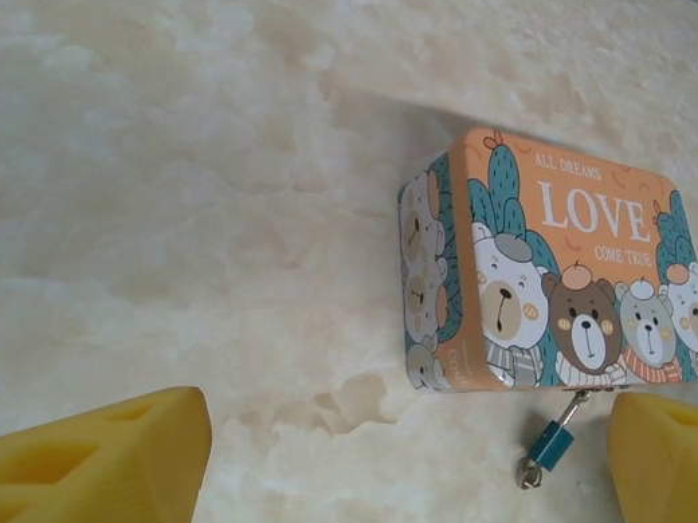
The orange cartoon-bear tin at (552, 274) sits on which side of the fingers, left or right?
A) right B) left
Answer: A)
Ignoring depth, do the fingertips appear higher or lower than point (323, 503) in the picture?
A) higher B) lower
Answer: A)
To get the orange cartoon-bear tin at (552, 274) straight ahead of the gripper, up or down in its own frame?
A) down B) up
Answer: A)
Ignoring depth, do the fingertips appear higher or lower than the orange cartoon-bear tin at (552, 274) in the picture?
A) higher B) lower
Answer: B)
